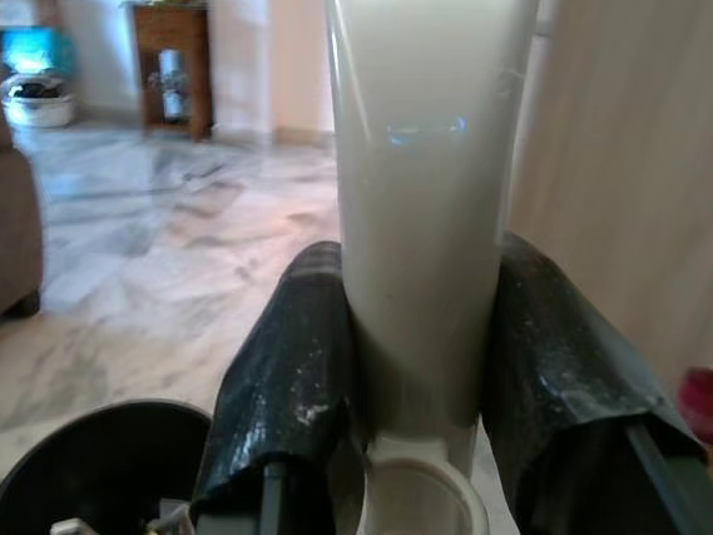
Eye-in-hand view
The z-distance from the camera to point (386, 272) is 6 cm.
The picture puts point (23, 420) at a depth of 113 cm.
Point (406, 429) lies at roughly 7 cm from the camera.
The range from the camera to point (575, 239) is 96 cm.
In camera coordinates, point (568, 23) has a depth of 84 cm.
